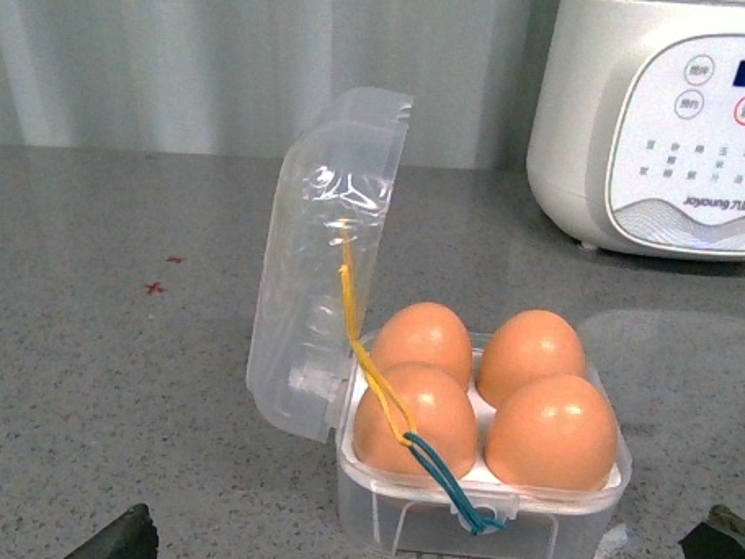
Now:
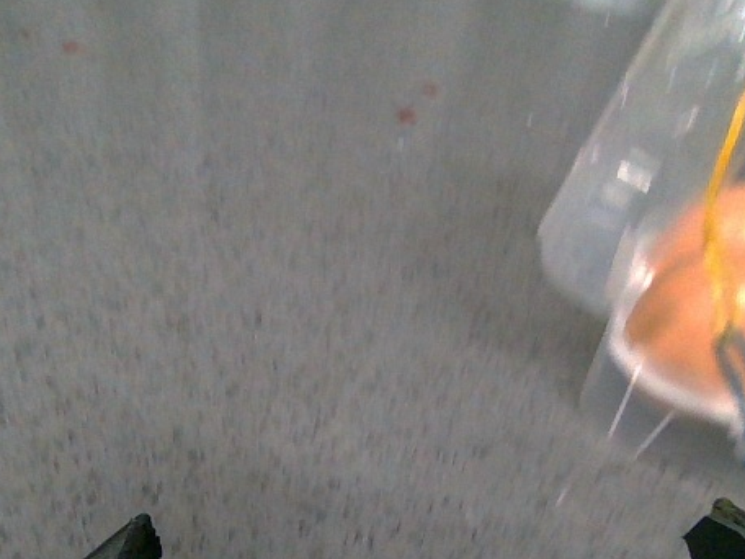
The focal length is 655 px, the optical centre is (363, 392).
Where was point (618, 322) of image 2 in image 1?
[345, 440]
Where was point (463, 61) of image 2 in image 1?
[205, 227]
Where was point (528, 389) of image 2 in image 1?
[292, 518]
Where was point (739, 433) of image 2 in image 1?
[456, 511]
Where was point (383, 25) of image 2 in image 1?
[126, 208]
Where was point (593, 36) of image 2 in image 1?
hidden
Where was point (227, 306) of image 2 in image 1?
out of view
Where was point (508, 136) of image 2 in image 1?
[253, 287]
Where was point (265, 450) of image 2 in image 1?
out of view
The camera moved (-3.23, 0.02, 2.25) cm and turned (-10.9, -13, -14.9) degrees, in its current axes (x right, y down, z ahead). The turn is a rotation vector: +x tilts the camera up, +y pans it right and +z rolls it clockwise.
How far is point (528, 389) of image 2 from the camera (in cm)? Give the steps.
Match in image 1: (292, 518)
Lens distortion: small
Corrected for the turn = (292, 518) rotated by (10.9, 13, 14.9) degrees = (426, 390)
Parallax in x = 426 - 528 = -102 px
Pixels from centre = 426 - 363 = 63 px
Depth = (focal length * move right - pixels from centre * move ahead) / parallax = (655 * (-3.23) - 63 * 2.25) / (-102) = (-2115.65 - 141.75) / (-102) = -2257.4 / (-102) = 22.1 cm
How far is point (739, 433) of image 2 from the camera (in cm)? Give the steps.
Match in image 1: (456, 511)
Lens distortion: small
Corrected for the turn = (456, 511) rotated by (10.9, 13, 14.9) degrees = (591, 429)
Parallax in x = 591 - 739 = -148 px
Pixels from centre = 591 - 363 = 228 px
Depth = (focal length * move right - pixels from centre * move ahead) / parallax = (655 * (-3.23) - 228 * 2.25) / (-148) = (-2115.65 - 513) / (-148) = -2628.65 / (-148) = 17.8 cm
